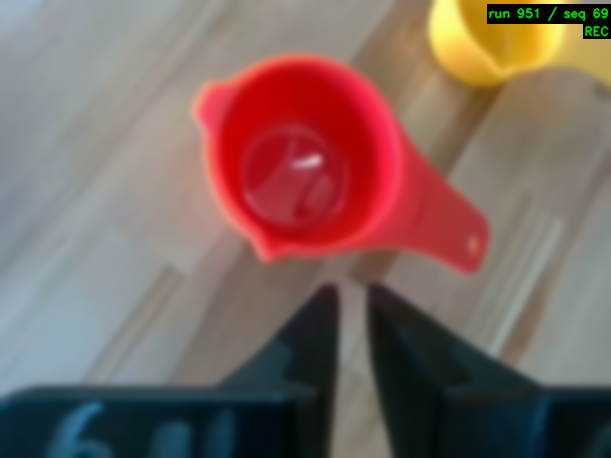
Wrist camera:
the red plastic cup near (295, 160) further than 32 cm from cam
No

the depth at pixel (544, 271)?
Looking through the camera, pixel (544, 271) is about 25.9 cm away.

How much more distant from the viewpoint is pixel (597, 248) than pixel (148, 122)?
Pixel (597, 248) sits deeper in the scene than pixel (148, 122), by 6.2 cm.

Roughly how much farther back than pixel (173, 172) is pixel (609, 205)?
The offset in depth of pixel (609, 205) relative to pixel (173, 172) is 6.5 cm.

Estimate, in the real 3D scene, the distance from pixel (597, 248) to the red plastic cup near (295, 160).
Pixel (597, 248) and the red plastic cup near (295, 160) sit about 21.5 cm from each other.

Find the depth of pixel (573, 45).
Along the camera's viewing axis, pixel (573, 45) is 22.7 cm out.

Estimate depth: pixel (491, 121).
Relative to the camera, pixel (491, 121) sits at a depth of 25.7 cm.

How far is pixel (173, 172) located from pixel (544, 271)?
Between pixel (173, 172) and pixel (544, 271), the distance is 23.2 cm.

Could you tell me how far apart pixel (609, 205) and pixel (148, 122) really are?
Pixel (609, 205) and pixel (148, 122) sit about 29.8 cm from each other.

